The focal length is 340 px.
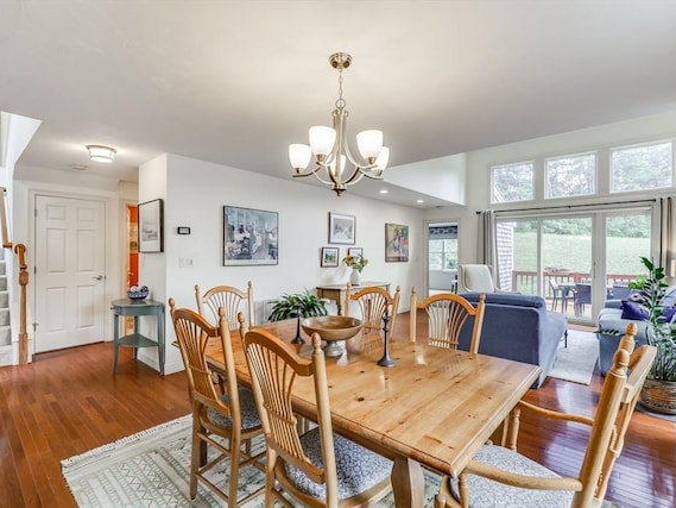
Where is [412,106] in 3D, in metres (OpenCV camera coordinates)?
(0.52, -1.03, 2.38)

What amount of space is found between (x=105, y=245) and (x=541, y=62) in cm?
533

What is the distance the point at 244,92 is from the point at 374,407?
1.99m

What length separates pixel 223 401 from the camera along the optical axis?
188 centimetres

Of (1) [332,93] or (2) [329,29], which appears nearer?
(2) [329,29]

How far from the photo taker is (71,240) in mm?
4497

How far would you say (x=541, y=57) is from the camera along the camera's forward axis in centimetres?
178

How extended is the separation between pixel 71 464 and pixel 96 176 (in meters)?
3.76

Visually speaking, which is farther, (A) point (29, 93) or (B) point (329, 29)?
(A) point (29, 93)

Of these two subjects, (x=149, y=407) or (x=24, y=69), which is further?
(x=149, y=407)

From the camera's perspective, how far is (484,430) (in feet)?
3.64

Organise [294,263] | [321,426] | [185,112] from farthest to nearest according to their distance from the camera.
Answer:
[294,263] > [185,112] > [321,426]

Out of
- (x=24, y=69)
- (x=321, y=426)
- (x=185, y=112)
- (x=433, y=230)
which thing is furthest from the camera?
(x=433, y=230)

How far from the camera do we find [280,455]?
131 centimetres

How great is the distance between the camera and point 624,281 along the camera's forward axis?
19.5 ft

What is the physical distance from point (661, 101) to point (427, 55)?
178 cm

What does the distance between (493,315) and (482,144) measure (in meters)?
1.62

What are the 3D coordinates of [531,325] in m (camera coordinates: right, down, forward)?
(1.74, 0.64, 3.05)

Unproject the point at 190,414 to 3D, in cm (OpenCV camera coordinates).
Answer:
(-119, 129, 273)

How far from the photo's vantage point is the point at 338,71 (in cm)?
193

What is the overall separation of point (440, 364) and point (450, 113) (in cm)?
179

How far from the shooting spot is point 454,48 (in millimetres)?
1694

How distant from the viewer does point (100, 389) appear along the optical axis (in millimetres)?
3156
